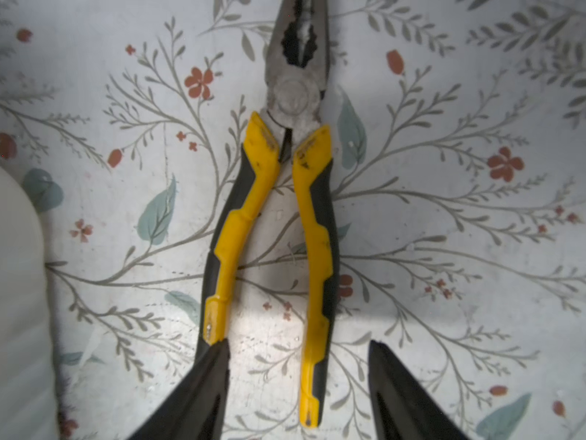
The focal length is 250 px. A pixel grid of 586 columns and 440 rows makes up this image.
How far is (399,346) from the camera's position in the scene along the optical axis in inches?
4.72

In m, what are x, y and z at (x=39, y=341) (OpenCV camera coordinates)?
(-0.119, 0.053, 0.121)

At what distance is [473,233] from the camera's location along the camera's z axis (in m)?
0.110

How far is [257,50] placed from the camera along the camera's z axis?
0.346 feet

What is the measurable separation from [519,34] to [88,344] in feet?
0.790

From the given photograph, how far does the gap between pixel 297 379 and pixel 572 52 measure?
18.3 centimetres

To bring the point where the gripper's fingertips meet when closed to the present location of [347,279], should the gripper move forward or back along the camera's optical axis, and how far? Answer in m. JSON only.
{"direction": "forward", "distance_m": 0.021}

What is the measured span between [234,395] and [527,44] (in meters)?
0.201

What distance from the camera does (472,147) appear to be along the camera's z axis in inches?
4.13

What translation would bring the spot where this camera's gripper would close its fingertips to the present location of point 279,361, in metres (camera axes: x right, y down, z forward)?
(-0.011, 0.017, 0.029)

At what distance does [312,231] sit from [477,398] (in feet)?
0.387

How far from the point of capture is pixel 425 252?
113 millimetres

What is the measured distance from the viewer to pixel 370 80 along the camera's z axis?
4.11 inches

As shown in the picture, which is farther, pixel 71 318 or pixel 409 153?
pixel 71 318

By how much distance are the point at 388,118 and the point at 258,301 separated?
9.9 centimetres

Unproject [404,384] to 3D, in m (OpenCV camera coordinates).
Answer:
(0.034, 0.046, 0.073)

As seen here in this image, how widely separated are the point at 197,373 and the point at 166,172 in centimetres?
8.1

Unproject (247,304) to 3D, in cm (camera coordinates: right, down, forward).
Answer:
(-2.2, 3.8, 12.2)

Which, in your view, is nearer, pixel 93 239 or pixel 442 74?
pixel 442 74

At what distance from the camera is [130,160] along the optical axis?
4.57 inches

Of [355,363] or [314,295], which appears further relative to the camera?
[355,363]

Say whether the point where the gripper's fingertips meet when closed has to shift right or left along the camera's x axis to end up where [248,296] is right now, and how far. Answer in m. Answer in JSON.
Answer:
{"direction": "left", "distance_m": 0.026}

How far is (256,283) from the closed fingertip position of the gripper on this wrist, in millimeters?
38

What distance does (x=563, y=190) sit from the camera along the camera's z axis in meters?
0.105

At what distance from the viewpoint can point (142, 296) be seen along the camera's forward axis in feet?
0.410
